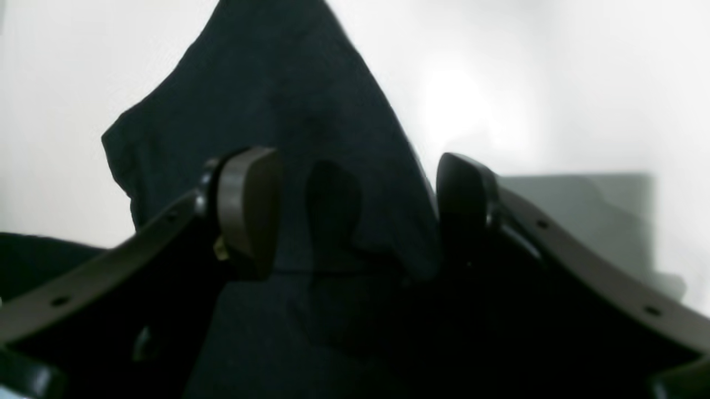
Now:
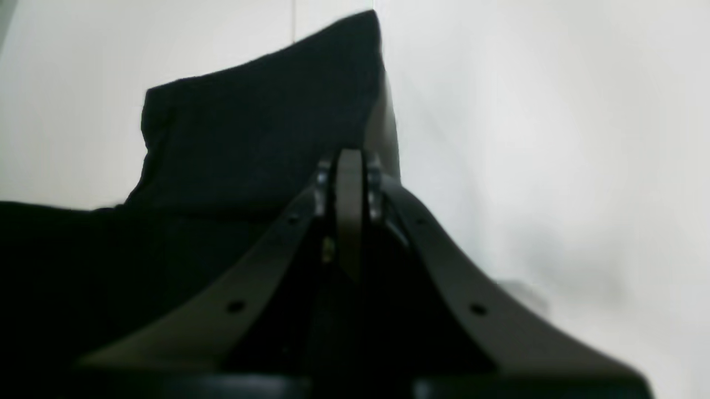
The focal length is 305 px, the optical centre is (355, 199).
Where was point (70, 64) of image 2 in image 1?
[49, 87]
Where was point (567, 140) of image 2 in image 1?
[680, 146]
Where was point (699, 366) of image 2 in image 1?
out of view
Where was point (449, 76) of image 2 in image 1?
[478, 53]
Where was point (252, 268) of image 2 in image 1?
on the gripper
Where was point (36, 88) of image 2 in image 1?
[30, 117]
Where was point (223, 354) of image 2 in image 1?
on the gripper
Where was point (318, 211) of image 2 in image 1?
on the gripper
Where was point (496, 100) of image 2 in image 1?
[556, 85]
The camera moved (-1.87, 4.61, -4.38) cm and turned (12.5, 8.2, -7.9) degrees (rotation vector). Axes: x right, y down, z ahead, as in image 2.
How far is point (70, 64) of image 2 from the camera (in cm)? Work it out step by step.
In image 1: (49, 87)
Lens distortion: small
Without the rotation = (49, 87) rotated by (-12.5, -8.2, 7.9) degrees = (-7, 99)
Parallax in x = -7 - 70 = -77 px
Pixels from centre = -7 - 355 = -362 px
Depth = (focal length · move right - pixels from centre · move ahead) / parallax = (305 · (-1.87) - (-362) · (-4.38)) / (-77) = (-570.35 - 1585.56) / (-77) = -2155.91 / (-77) = 28.0 cm
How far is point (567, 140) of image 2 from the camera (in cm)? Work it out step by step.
In image 1: (680, 146)
Lens distortion: small
Without the rotation = (680, 146) rotated by (-12.5, -8.2, 7.9) degrees = (598, 252)
Parallax in y = 252 - 140 = 112 px
Pixels from centre = 252 - 199 = 53 px
Depth = (focal length · move down - pixels from centre · move ahead) / parallax = (305 · 4.61 - 53 · (-4.38)) / 112 = (1406.05 - (-232.14)) / 112 = 1638.19 / 112 = 14.6 cm
